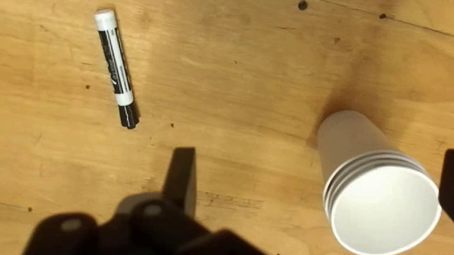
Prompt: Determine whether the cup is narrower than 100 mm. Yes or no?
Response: Yes.

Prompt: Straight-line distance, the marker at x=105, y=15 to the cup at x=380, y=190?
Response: Just about 278 mm.

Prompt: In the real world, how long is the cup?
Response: 127 mm or so.

